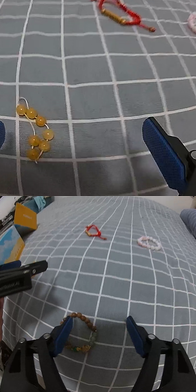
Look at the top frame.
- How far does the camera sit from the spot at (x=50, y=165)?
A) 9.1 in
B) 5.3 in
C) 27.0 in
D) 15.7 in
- B
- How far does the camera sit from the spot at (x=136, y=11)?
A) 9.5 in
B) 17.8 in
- A
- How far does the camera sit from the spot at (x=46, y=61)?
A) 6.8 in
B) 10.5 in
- A
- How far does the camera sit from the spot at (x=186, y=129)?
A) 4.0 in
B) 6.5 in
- B
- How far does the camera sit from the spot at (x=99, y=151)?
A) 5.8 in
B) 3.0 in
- A
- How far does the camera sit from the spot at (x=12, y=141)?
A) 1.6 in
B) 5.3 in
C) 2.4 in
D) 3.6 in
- B
